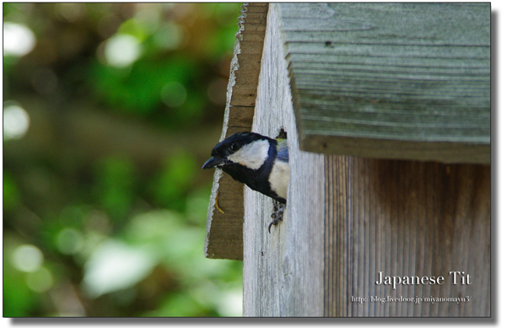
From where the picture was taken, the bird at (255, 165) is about 37.2 cm away.
